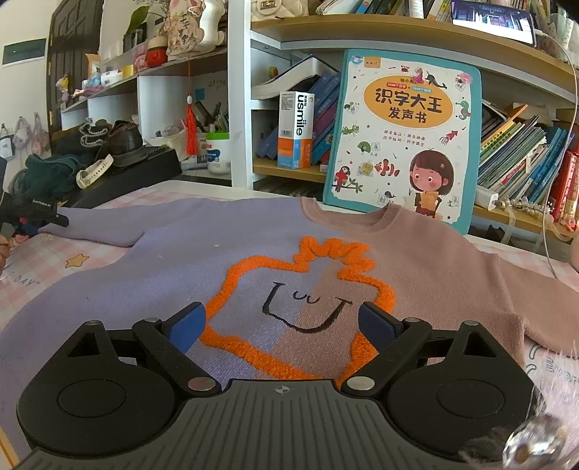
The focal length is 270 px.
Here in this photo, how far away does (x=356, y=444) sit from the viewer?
1.47 inches

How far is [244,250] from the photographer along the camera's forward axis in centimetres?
26.5

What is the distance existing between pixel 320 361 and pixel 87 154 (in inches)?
28.37

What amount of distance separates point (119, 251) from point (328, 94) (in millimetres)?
443

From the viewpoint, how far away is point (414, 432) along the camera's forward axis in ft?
0.12

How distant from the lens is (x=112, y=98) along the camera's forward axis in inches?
33.92

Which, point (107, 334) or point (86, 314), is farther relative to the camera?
point (86, 314)

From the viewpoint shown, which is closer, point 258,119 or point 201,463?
point 201,463

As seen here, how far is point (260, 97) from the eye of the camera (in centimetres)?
46.7

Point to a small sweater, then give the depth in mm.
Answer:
(203,267), 239 mm

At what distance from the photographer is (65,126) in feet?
3.14

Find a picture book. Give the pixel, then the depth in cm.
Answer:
(402, 141), 36.9 cm

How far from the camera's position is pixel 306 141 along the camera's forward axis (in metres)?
0.48

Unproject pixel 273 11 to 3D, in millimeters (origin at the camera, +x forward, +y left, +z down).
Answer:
(356, 11, -414)

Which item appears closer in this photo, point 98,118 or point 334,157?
point 334,157

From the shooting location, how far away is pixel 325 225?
345 millimetres

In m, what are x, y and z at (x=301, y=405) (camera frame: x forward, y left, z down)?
(0.049, -0.004, 0.034)

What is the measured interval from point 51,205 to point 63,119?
1.14 metres

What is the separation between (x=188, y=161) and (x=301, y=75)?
1.294 feet
